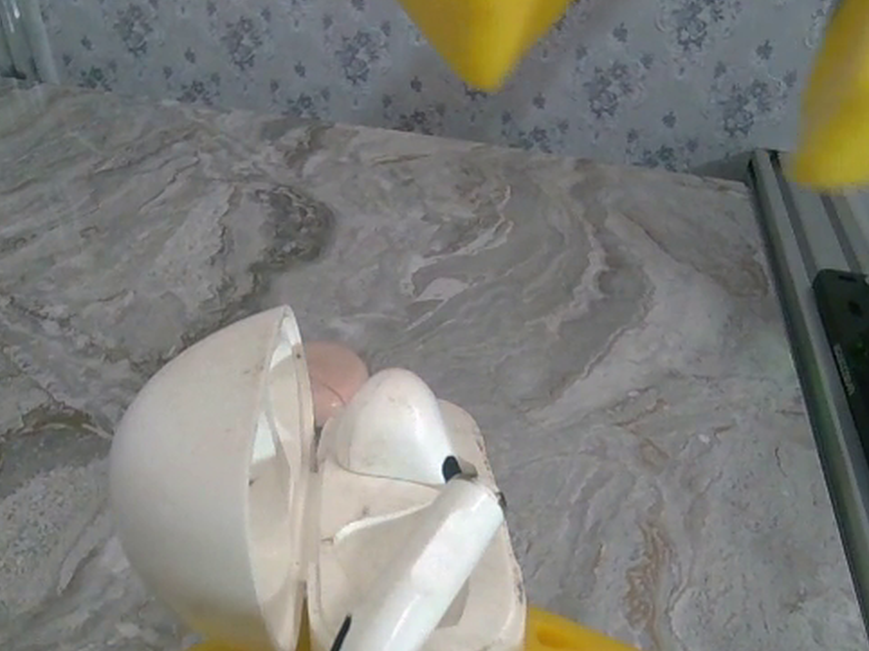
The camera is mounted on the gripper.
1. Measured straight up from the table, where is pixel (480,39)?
approx. 21.7 cm
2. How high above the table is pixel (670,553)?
approx. 0.0 cm
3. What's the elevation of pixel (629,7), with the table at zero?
approx. 9.9 cm
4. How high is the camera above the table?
approx. 23.9 cm
